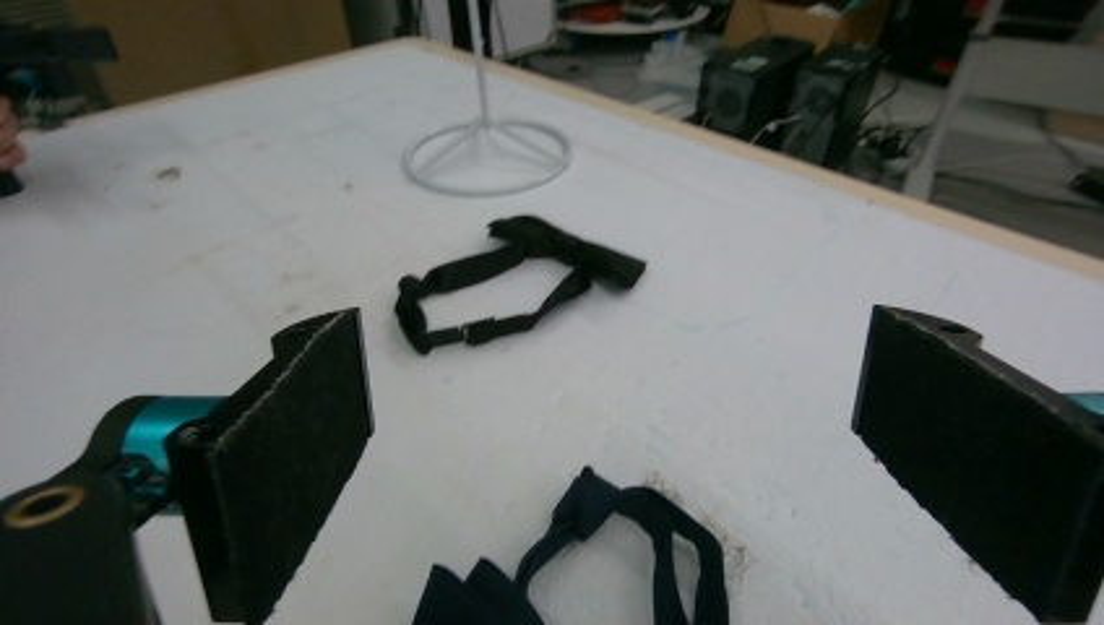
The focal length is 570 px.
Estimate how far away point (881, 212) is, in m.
0.387
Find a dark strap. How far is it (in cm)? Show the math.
Location: (535, 240)
Opposite edges: (399, 321), (592, 242)
Apparent size = √((592 - 399)² + (321 - 242)²) = 209 px
Real size ≈ 11.8 cm
Distance = focal length × real size / apparent size = 570 × 11.8 / 209 = 32.2 cm
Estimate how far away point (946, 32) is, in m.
2.282
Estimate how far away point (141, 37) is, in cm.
161.5
